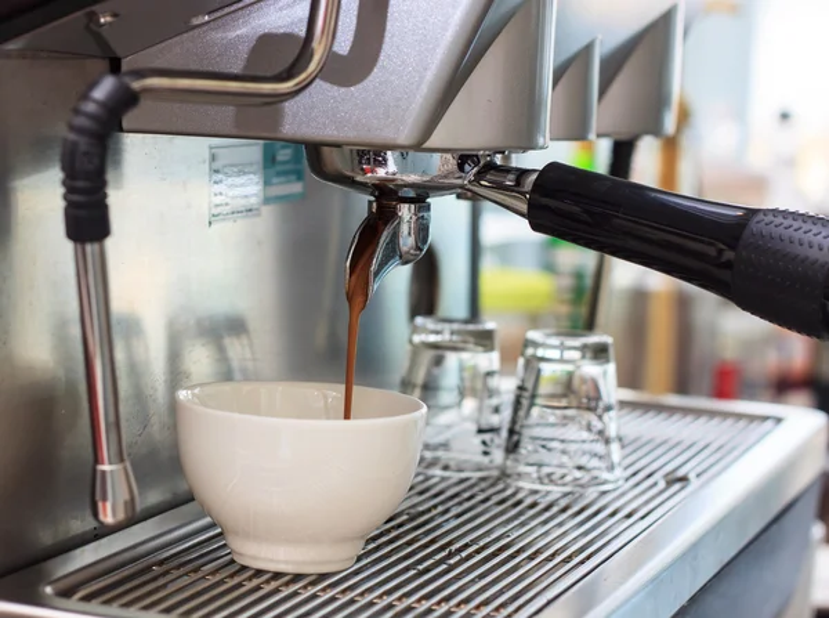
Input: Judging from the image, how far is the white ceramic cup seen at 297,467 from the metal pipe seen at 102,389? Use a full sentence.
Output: The real-world distance between the white ceramic cup seen at 297,467 and the metal pipe seen at 102,389 is approximately 11.2 cm.
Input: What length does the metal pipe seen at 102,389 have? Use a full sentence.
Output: The length of the metal pipe seen at 102,389 is about 9.3 cm.
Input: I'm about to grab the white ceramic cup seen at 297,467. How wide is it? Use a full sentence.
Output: A grasp on the white ceramic cup seen at 297,467 requires a jaw opening of about 8.9 cm.
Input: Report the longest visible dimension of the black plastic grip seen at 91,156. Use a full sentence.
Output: The maximum extent of the black plastic grip seen at 91,156 is roughly 5.5 cm.
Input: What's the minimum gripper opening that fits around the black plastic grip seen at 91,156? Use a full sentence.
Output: The physical width of the black plastic grip seen at 91,156 comes out to 1.4 cm.
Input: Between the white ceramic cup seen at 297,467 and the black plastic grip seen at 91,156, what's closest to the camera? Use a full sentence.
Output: From the camera's viewpoint, the closer of the white ceramic cup seen at 297,467 and the black plastic grip seen at 91,156 is the black plastic grip.
